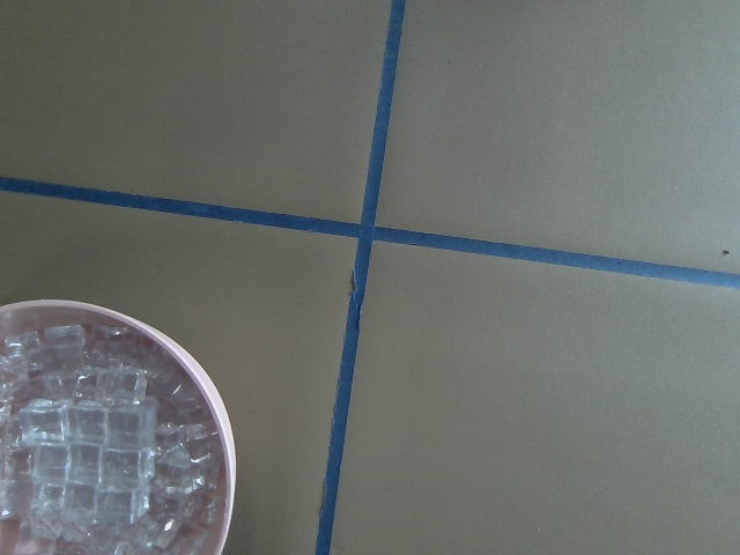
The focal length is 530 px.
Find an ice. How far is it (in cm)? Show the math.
Pixel: (44, 422)
Edges: (21, 421), (67, 421)
Span in the image = 67 − 21 = 46 px
Real span ≈ 2.8 cm
Depth = focal length × real span / span in the image = 530 × 2.8 / 46 = 32.3 cm
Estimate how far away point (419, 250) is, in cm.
39.1
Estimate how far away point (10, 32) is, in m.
0.395
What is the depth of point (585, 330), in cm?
38.9
